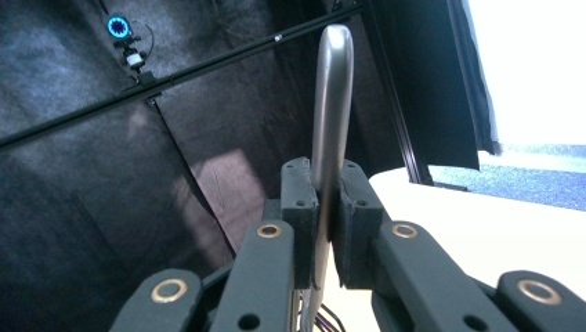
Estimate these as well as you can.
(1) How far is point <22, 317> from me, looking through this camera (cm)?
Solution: Around 96.3cm.
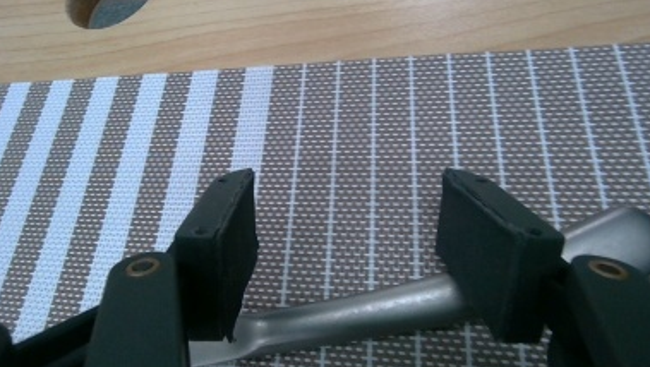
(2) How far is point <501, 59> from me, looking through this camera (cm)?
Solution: Around 12.0cm.
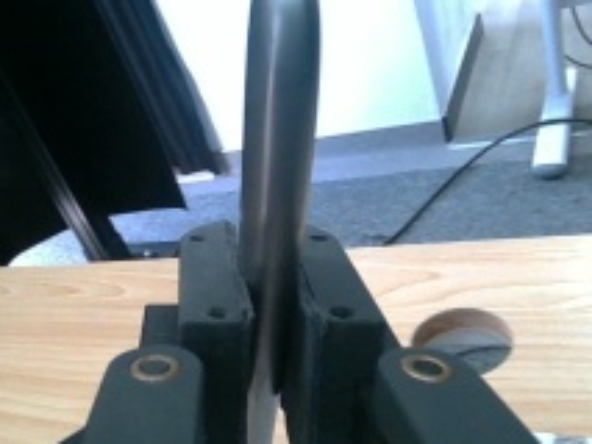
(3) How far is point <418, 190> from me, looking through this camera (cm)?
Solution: Around 162.0cm.
